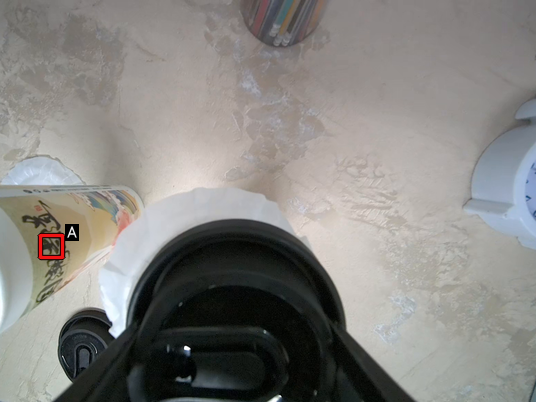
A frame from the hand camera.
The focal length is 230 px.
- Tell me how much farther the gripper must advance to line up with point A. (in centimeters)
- 5.0 cm
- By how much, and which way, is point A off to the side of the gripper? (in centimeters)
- left 10.9 cm
